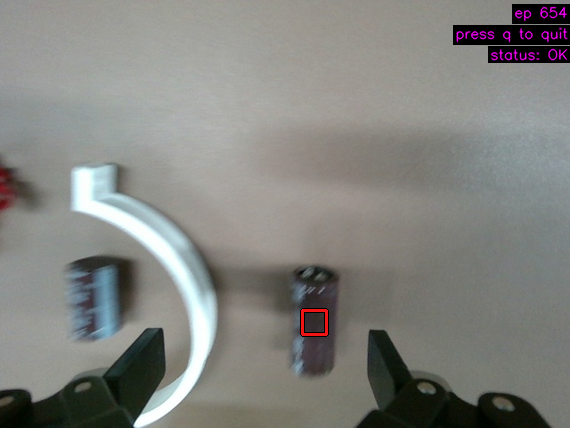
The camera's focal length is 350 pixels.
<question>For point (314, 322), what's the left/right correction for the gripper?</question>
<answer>Probably 2.6 cm to the right.</answer>
